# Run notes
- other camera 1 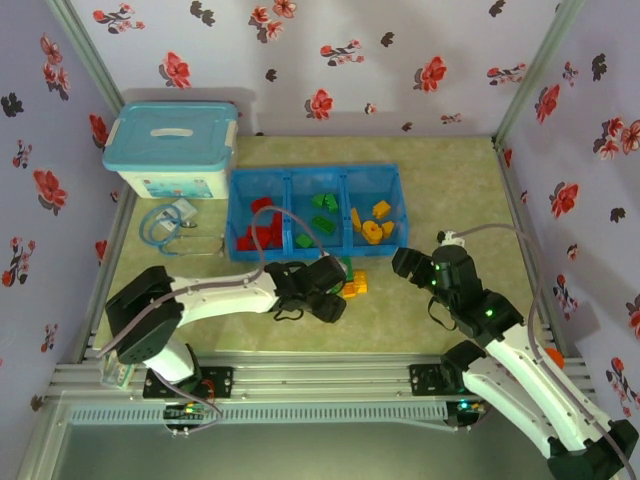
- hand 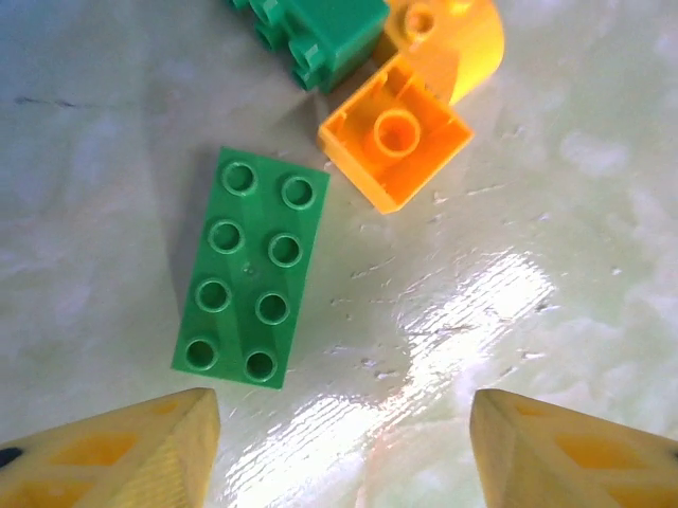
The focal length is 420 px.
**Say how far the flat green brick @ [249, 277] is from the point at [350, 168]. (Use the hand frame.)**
The real-world distance between the flat green brick @ [249, 277] and the point at [350, 168] is approximately 4.2 cm.

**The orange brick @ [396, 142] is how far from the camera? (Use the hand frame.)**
The distance from the camera to the orange brick @ [396, 142] comes out to 12.0 cm.

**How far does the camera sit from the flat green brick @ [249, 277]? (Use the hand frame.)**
Judging by eye, the flat green brick @ [249, 277] is 11.3 cm from the camera.

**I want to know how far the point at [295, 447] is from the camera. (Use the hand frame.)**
The point at [295, 447] sits 13.8 cm from the camera.

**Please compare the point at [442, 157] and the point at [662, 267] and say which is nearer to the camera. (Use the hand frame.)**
Of the point at [442, 157] and the point at [662, 267], the one in front from the camera's view is the point at [442, 157].

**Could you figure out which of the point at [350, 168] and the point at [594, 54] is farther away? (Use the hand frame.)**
Between the point at [350, 168] and the point at [594, 54], the more distant from the lens is the point at [594, 54].

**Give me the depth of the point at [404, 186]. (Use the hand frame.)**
The point at [404, 186] lies at roughly 11.6 cm from the camera.

